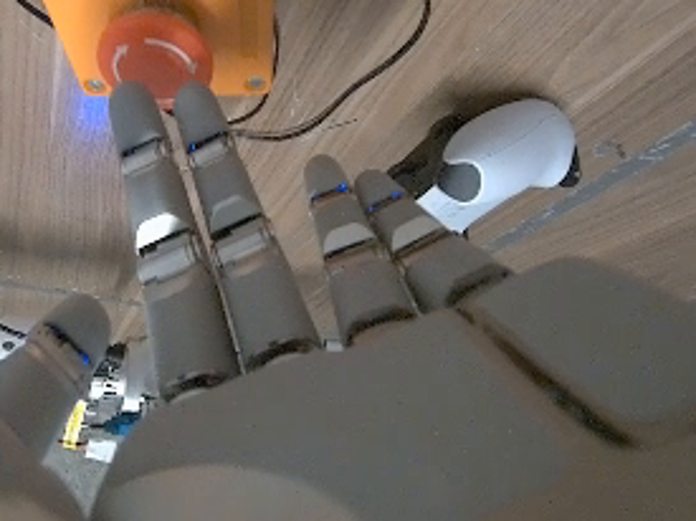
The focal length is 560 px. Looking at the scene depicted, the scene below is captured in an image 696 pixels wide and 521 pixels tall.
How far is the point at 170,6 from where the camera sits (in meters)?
0.17

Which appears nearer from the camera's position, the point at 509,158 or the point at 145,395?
the point at 509,158

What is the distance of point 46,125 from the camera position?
327mm

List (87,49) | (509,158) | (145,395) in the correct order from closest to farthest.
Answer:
1. (87,49)
2. (509,158)
3. (145,395)

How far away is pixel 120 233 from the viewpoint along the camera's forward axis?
0.47 meters

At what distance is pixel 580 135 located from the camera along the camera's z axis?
38.1 centimetres

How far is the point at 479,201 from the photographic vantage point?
0.29 m

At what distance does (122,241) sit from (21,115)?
7.17 inches

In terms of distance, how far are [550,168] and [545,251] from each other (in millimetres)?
221

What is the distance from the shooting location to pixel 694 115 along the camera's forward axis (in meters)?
0.37

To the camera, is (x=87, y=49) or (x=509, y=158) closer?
(x=87, y=49)

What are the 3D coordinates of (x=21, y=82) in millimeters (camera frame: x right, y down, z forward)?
(-190, -96, 291)

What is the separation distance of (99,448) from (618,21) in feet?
1.28

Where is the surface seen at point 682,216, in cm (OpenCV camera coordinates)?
(23.4, -3.2, 48.4)

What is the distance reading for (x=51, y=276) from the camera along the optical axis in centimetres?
55.1

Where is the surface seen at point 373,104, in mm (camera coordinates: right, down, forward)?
(12, -84, 337)

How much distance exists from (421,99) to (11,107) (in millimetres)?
248

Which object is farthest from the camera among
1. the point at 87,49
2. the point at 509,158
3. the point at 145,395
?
the point at 145,395

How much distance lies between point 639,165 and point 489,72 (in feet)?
0.49

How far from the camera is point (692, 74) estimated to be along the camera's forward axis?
1.114ft

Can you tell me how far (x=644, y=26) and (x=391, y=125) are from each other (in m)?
0.13

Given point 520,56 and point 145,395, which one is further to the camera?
point 145,395

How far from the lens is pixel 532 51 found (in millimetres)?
311
